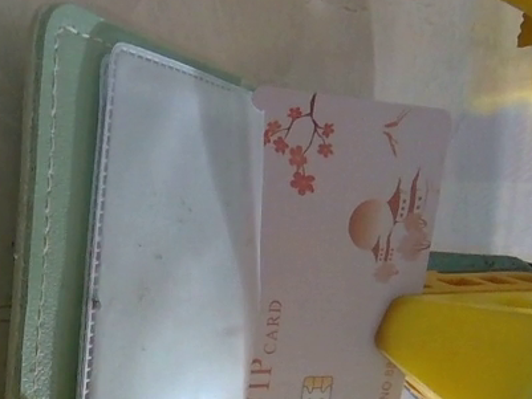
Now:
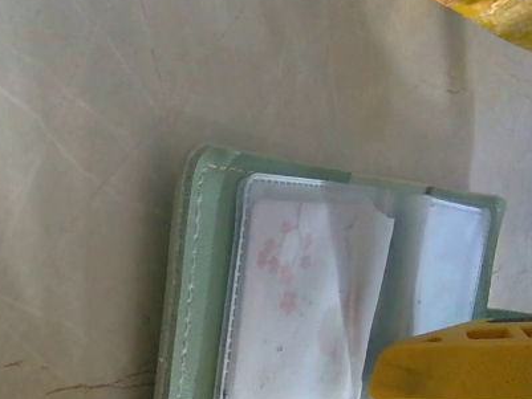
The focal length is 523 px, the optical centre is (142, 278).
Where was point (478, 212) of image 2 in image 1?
hidden
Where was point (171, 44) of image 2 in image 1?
out of view
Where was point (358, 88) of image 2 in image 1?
out of view
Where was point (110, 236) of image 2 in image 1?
out of view
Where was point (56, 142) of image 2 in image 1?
out of view
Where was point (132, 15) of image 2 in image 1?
out of view
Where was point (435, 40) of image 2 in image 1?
out of view
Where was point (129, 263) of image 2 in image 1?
out of view
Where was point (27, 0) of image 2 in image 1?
out of view
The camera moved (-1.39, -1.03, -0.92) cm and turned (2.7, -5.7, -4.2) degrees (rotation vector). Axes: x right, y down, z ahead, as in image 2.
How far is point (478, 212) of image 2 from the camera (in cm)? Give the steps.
In image 1: hidden, so can't triangulate
Depth ≈ 17.2 cm
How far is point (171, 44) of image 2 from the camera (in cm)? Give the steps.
In image 1: out of view, so can't triangulate
Depth ≈ 9.1 cm
